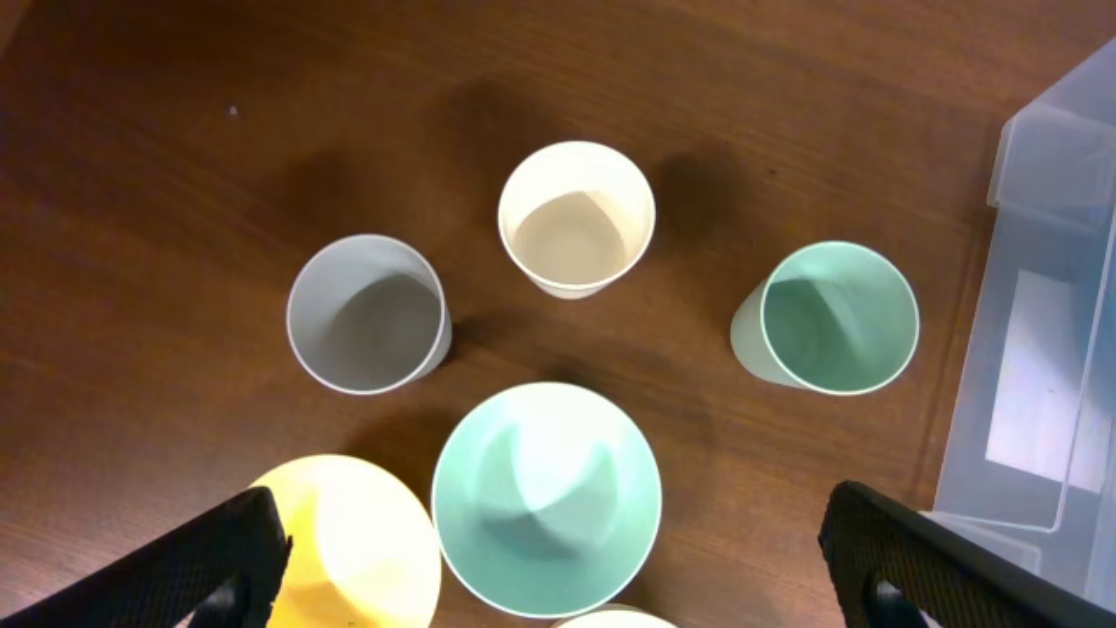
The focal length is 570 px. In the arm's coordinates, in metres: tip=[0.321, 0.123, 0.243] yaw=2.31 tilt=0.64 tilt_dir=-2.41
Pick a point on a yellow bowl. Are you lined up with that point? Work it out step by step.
Yellow bowl: pixel (361, 578)
Where the gripper would land if it went straight down: (555, 446)
Gap right in the image ≈ -0.113 m
Gap up in the image ≈ -0.077 m
Image right, in the arm's axes = (cos(yaw), sin(yaw)) = (cos(2.31), sin(2.31)) = (-0.674, 0.739)
Image up, in the arm's axes = (-sin(yaw), cos(yaw)) = (-0.739, -0.674)
Move = gap right * image right + gap up * image up = -0.113 * (-0.674, 0.739) + (-0.077) * (-0.739, -0.674) = (0.133, -0.032) m
Goal = tip + move = (0.321, 0.123) + (0.133, -0.032) = (0.454, 0.091) m
Distance to move = sqrt(0.133^2 + (-0.032)^2) = 0.137 m
Lined up (within 0.02 m)? 0.137 >= 0.02, so no
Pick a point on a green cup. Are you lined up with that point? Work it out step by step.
Green cup: pixel (827, 320)
Where the gripper would land if it went straight down: (555, 446)
Gap right in the image ≈ 0.166 m
Gap up in the image ≈ 0.078 m
Image right, in the arm's axes = (cos(yaw), sin(yaw)) = (cos(2.31), sin(2.31)) = (-0.674, 0.739)
Image up, in the arm's axes = (-sin(yaw), cos(yaw)) = (-0.739, -0.674)
Move = gap right * image right + gap up * image up = 0.166 * (-0.674, 0.739) + 0.078 * (-0.739, -0.674) = (-0.170, 0.070) m
Goal = tip + move = (0.321, 0.123) + (-0.170, 0.070) = (0.151, 0.193) m
Distance to move = sqrt((-0.170)^2 + 0.070^2) = 0.184 m
Lined up (within 0.02 m)? 0.184 >= 0.02, so no
